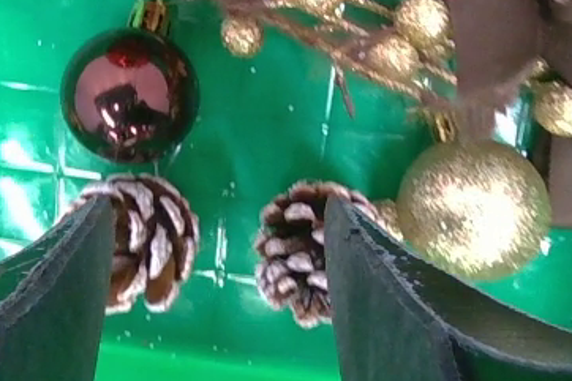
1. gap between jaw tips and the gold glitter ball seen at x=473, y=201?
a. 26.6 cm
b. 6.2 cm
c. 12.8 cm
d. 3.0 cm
b. 6.2 cm
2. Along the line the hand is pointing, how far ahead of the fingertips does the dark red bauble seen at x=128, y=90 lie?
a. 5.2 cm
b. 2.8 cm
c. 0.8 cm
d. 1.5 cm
b. 2.8 cm
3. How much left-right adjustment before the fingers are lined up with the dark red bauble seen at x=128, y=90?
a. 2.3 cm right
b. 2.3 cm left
b. 2.3 cm left
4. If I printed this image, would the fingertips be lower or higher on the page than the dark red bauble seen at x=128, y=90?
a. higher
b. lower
b. lower
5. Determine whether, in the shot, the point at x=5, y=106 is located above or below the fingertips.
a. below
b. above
b. above
